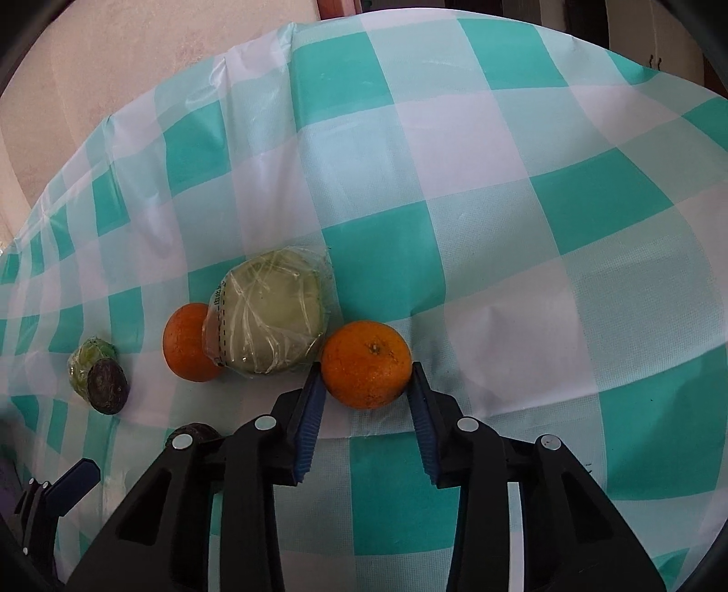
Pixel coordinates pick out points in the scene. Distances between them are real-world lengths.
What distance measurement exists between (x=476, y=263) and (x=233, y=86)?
18.3cm

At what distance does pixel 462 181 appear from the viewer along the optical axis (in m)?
0.127

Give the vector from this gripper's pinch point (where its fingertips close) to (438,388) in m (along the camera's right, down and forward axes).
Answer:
(0.032, 0.003, -0.007)

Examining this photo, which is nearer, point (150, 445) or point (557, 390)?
point (557, 390)

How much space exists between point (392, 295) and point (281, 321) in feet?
0.189

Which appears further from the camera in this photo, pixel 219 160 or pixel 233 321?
pixel 219 160

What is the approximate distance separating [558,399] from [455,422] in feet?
0.158

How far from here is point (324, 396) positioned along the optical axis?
112mm

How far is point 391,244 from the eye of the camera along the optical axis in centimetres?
14.0

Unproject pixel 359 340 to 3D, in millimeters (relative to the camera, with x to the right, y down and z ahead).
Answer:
(-3, 15, 107)

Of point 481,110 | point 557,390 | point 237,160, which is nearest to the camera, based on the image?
point 557,390

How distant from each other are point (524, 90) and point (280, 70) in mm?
145

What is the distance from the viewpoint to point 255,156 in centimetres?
14.3

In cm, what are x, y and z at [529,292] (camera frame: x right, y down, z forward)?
(6.2, -0.4, 9.3)

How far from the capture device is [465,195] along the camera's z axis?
0.420 ft

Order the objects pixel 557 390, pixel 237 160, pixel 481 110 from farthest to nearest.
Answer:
pixel 237 160 > pixel 481 110 > pixel 557 390

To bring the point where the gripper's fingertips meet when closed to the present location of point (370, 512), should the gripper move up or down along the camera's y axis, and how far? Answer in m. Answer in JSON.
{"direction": "down", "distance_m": 0.051}

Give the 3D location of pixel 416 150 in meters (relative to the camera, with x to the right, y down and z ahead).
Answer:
(0.026, -0.078, 0.127)

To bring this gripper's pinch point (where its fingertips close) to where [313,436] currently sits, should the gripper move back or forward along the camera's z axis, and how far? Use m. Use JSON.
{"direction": "back", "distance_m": 0.041}

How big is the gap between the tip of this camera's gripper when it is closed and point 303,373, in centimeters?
3.4

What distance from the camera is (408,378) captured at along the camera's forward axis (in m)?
0.109

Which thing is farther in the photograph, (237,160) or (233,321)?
(237,160)

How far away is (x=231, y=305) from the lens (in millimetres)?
126

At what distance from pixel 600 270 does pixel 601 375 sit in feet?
0.123

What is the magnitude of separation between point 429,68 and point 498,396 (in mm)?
171

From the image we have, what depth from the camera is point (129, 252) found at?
17.2 centimetres

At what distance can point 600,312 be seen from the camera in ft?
0.233
